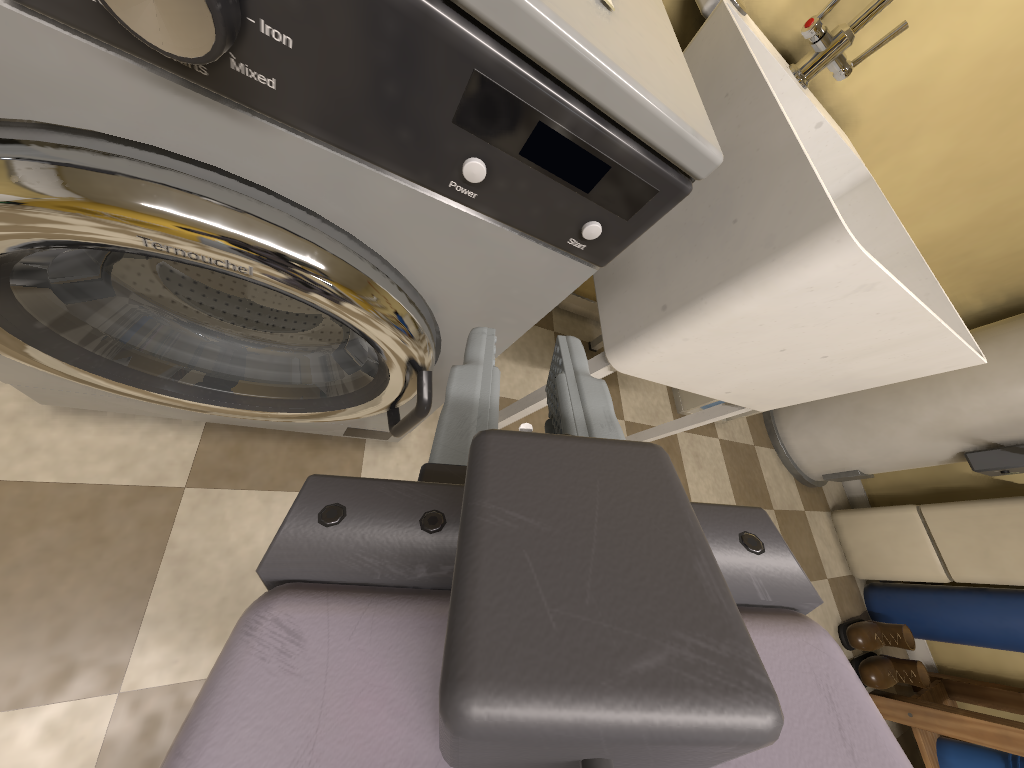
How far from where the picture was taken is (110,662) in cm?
56.5

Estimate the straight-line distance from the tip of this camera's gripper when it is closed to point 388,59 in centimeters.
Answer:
17.6

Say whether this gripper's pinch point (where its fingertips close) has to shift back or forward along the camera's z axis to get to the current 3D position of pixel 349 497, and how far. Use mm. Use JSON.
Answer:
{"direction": "back", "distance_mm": 90}

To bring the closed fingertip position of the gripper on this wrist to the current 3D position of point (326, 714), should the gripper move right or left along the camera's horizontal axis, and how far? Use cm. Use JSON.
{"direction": "left", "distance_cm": 2.7}

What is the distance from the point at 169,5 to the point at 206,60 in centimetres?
2.0

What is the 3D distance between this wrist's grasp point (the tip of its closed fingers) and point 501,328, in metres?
0.286

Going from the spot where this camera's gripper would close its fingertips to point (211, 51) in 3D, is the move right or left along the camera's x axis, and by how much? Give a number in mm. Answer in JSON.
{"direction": "left", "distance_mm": 144}

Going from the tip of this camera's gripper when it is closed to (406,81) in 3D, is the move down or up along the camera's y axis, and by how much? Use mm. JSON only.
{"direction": "up", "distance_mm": 155}

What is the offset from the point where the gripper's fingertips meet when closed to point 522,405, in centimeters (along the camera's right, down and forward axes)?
(2.0, 6.0, 68.5)

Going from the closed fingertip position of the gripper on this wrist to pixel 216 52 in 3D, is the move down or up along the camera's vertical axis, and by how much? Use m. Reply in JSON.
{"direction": "up", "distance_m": 0.144}

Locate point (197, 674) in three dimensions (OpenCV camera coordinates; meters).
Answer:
(-0.521, 0.481, 0.607)

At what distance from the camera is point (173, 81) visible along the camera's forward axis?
0.201 m

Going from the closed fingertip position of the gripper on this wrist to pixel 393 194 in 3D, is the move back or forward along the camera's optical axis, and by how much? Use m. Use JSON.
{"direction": "forward", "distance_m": 0.110}

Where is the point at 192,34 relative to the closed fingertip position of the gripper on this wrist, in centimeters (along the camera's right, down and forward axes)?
(-14.7, -14.5, 0.6)

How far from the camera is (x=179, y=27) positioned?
0.161 meters

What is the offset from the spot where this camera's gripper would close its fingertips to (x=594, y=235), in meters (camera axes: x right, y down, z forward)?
(0.063, -0.111, 0.141)

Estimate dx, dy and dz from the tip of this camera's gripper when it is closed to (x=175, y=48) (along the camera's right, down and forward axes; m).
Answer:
(-0.159, -0.143, 0.010)

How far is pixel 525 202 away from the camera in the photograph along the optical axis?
273 mm

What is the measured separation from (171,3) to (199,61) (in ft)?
0.069

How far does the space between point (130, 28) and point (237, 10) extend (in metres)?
0.045
